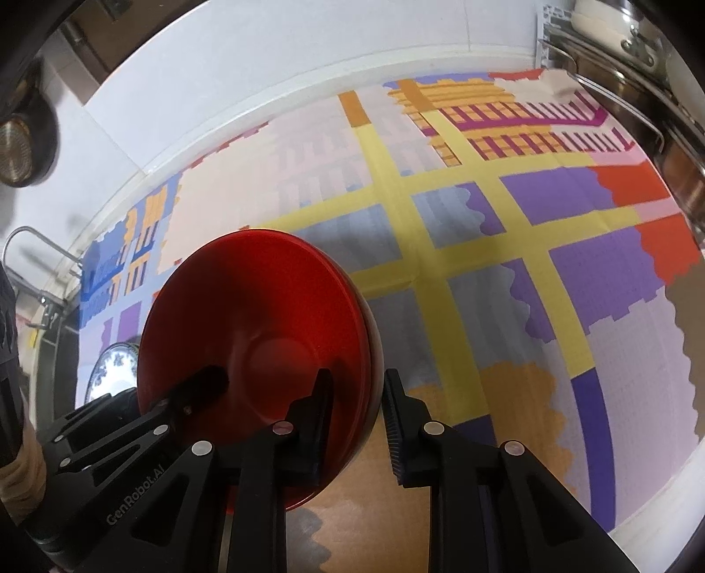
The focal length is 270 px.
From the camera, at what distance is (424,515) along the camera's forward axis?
0.396ft

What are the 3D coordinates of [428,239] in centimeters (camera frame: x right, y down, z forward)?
(5.2, -4.6, 19.0)

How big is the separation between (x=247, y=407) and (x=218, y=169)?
0.314 metres

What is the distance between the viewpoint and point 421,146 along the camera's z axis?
0.231 meters

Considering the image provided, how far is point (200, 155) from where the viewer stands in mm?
324

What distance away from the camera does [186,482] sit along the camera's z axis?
0.050m

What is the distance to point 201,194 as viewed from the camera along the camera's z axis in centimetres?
29.4

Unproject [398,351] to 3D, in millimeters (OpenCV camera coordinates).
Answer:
(26, 30, 165)

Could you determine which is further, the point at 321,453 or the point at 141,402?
the point at 141,402

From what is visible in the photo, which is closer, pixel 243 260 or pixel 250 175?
pixel 243 260

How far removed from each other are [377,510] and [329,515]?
1.22 inches

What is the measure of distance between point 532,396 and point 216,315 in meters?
0.193

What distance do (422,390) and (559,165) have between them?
25.2cm

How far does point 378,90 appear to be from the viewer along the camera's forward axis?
28.4cm

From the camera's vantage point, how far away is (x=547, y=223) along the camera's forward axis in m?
0.171

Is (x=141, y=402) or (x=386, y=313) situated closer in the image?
(x=141, y=402)

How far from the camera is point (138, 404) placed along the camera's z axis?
0.104 metres

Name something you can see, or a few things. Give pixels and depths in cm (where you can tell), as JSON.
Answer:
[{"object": "red bowls", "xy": [256, 318], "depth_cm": 14.8}, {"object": "hanging strainer", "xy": [18, 150]}]
